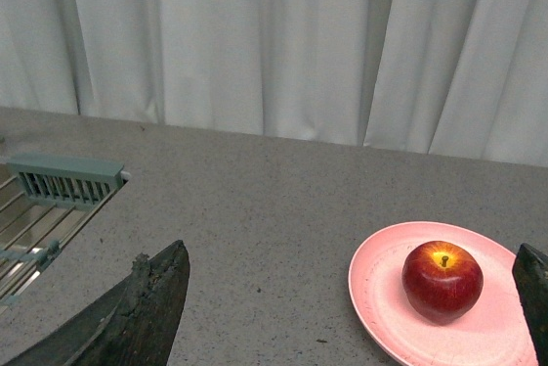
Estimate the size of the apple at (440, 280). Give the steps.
Actual size ≈ 8.0 cm
Edge pixels: (411, 251), (469, 309)
Apparent size = sqrt((469 - 411)^2 + (309 - 251)^2) = 82 px
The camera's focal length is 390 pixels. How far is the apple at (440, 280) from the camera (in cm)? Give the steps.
Depth = focal length * actual size / apparent size = 390 * 8.0 / 82 = 38.0 cm
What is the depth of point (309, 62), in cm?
70.1
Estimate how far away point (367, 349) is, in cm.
39.6
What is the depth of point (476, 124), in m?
0.70
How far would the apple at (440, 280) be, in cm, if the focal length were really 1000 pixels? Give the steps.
Depth = focal length * actual size / apparent size = 1000 * 8.0 / 82 = 97.6 cm
